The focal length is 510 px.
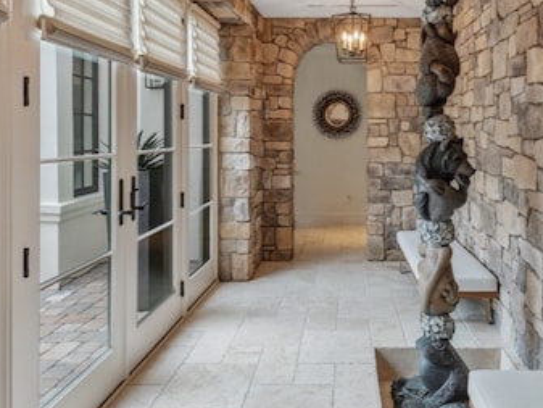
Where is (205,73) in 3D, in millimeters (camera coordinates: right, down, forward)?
(-518, -1064, 4180)

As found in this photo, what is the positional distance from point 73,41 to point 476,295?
2.54 m

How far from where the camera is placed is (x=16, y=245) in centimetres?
203

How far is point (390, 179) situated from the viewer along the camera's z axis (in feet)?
16.8

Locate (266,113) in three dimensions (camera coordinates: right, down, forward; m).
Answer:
(-0.03, -0.94, 5.26)

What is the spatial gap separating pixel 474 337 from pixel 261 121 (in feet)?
9.48

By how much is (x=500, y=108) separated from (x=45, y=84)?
2.52 meters

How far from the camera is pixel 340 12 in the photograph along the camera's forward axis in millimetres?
4718

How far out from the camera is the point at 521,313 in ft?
8.93

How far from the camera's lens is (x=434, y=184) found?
2438 mm

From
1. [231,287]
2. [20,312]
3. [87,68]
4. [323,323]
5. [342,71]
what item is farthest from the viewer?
[342,71]

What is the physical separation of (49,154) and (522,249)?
2.37 meters

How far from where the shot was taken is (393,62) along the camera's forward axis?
495cm

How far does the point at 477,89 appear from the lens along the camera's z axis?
3641mm

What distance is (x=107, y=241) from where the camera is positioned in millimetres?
2841

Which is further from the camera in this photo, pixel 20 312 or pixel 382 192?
pixel 382 192

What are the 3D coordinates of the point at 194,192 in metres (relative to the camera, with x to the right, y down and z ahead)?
(-0.60, -0.11, 4.30)

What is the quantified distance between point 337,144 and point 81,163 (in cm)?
525

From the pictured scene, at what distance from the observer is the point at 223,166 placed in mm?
4798

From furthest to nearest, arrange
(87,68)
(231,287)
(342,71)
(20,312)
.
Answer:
(342,71), (231,287), (87,68), (20,312)

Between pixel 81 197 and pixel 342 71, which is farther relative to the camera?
pixel 342 71

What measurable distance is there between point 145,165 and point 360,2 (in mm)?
2402

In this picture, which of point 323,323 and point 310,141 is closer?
point 323,323
